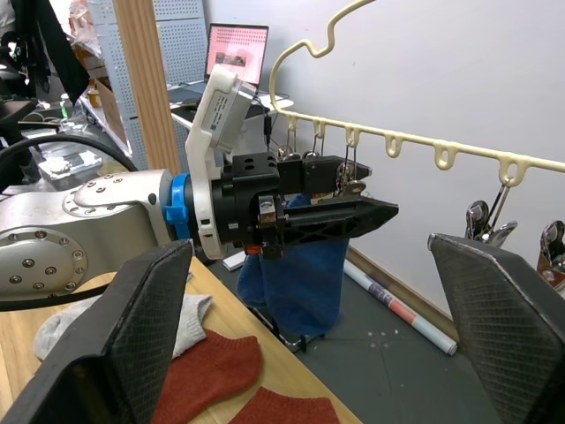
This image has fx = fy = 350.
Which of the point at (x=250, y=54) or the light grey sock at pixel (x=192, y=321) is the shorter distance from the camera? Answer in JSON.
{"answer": "light grey sock at pixel (x=192, y=321)"}
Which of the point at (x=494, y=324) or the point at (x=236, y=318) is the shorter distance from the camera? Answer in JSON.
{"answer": "point at (x=494, y=324)"}
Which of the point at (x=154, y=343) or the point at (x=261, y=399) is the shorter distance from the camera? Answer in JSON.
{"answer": "point at (x=154, y=343)"}
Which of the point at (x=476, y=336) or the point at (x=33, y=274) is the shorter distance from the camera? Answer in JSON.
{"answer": "point at (x=476, y=336)"}
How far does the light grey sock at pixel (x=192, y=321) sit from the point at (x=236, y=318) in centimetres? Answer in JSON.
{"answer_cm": 5.3}
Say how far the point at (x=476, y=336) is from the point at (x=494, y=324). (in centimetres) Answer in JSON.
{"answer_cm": 0.9}
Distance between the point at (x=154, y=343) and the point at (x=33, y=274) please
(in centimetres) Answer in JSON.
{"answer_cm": 16.1}
